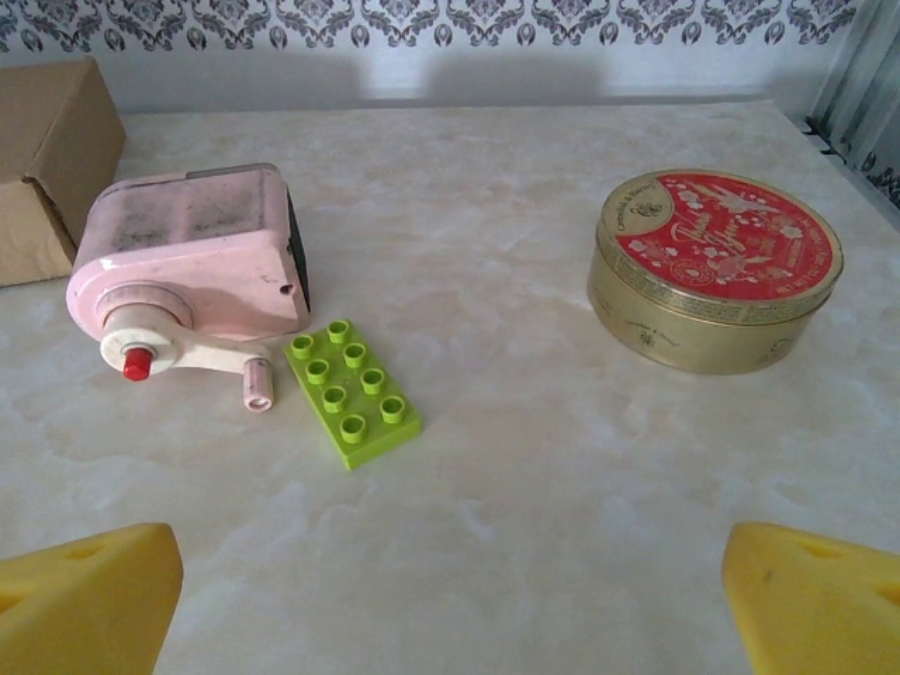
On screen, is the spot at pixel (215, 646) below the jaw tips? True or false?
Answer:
True.
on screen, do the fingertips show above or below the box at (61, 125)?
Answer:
In the image, the fingertips are below the box at (61, 125).
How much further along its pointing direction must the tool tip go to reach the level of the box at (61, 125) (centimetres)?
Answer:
Looks like 24.0 centimetres.
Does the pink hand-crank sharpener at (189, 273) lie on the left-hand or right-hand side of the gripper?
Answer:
left
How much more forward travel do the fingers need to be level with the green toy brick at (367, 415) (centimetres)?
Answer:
About 10.5 centimetres along the axis.
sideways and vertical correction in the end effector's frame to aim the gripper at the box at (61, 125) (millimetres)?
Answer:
The alignment correction needed for the box at (61, 125) in gripper coordinates is 204 millimetres to the left and 50 millimetres up.
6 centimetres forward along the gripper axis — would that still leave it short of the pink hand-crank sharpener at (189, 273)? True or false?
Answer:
true
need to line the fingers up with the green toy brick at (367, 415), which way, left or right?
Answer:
Going by the photo, left.
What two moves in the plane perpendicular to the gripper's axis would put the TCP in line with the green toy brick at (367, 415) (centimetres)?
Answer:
It's 3.1 centimetres to the left and 4.1 centimetres down.
